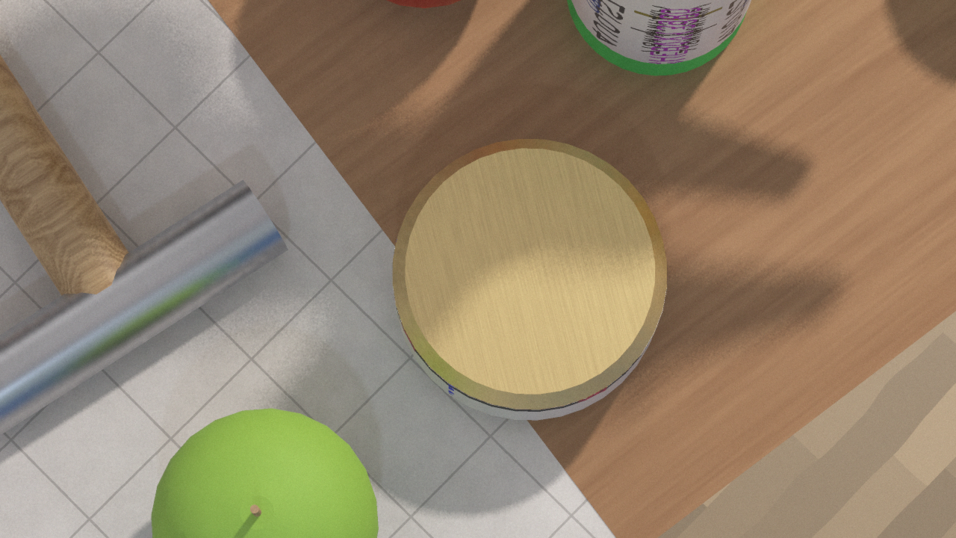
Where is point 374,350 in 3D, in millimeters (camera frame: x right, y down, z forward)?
(-33, 26, 836)

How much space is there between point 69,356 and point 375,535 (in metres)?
0.11

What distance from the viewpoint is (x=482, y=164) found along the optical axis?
2.661 ft

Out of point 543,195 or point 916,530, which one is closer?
point 543,195

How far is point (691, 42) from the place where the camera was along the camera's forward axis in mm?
816

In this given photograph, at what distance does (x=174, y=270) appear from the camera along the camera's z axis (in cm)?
81.4

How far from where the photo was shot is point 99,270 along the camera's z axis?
2.672 feet

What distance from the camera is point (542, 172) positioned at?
2.660 ft

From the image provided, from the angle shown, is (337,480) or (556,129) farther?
(556,129)

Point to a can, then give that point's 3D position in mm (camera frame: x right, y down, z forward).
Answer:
[529,279], at (16, 3, 804)

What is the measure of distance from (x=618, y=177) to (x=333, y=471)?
129 mm

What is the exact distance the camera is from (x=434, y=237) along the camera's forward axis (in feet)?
2.65

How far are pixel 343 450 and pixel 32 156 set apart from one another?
13.9cm

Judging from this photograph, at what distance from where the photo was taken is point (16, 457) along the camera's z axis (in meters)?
0.83

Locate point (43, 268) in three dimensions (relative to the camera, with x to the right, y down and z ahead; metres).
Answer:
(-0.139, 0.000, 0.840)

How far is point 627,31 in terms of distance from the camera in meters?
0.81

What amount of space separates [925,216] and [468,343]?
158mm

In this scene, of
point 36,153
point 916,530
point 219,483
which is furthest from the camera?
point 916,530
